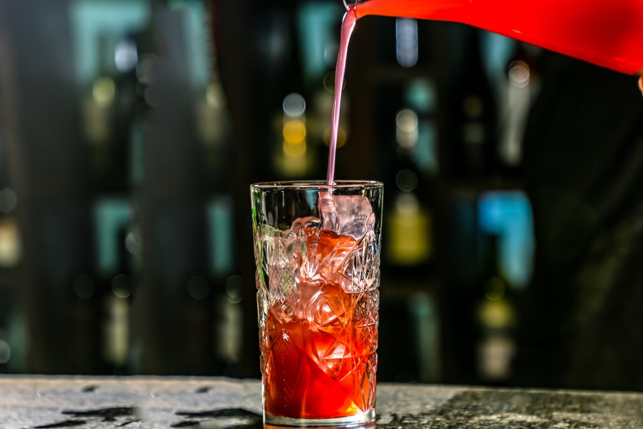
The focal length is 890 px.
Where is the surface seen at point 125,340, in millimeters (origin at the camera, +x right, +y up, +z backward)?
(-578, -371, -2618)

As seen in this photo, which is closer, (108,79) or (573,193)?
(573,193)

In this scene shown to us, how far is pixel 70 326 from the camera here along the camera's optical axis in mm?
2645

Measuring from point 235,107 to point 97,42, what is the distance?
533 mm

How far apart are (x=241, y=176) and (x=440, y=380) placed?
2.55 ft

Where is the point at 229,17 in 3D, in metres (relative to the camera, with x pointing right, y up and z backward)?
(-0.25, 0.54, -2.43)

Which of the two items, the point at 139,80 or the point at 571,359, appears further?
the point at 139,80

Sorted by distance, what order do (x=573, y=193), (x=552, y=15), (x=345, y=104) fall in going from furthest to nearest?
(x=345, y=104), (x=573, y=193), (x=552, y=15)

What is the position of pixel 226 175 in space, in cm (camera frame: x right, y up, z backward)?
(-27, 11, -254)

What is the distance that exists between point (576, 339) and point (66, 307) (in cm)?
150

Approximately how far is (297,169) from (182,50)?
1.62 feet

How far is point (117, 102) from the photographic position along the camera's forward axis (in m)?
2.58

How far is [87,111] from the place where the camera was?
2595 millimetres

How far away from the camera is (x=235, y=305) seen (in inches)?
101

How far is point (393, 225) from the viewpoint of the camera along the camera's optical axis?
244cm

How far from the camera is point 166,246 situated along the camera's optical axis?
259cm

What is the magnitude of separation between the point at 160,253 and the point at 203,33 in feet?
2.13

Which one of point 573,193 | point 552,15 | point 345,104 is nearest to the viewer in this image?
point 552,15

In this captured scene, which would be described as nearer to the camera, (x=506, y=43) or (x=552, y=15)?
(x=552, y=15)

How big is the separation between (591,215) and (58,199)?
1.52m

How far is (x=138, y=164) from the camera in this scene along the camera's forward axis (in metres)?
2.58

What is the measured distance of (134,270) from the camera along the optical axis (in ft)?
8.59

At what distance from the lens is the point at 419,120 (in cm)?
251
